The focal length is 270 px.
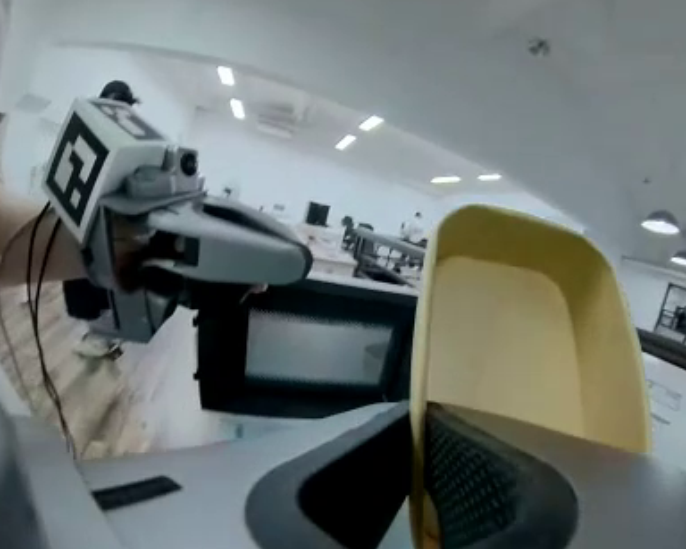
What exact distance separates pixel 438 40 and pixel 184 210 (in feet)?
9.988

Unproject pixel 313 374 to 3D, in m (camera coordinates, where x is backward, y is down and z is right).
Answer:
(-0.422, 0.155, -0.050)

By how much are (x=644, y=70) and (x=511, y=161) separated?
6.252ft

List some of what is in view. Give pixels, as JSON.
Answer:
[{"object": "container", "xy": [531, 329]}]

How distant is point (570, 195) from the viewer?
3143mm

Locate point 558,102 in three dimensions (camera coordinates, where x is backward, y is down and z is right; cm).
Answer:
(-226.3, -219.6, 250.2)

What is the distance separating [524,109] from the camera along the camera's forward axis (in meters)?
2.395

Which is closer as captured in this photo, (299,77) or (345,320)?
(345,320)

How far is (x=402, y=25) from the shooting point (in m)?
1.948

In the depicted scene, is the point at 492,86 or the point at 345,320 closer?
the point at 345,320

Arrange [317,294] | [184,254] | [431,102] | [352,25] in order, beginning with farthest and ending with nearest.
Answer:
[431,102]
[352,25]
[317,294]
[184,254]

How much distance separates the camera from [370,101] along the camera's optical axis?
2.356 m

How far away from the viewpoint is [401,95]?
2362 mm

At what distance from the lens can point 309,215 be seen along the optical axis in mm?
4910

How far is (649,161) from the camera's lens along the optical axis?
2.090 m

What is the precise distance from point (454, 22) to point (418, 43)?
1.429ft

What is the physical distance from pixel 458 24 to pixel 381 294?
3.052m

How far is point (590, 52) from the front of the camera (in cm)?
146.7
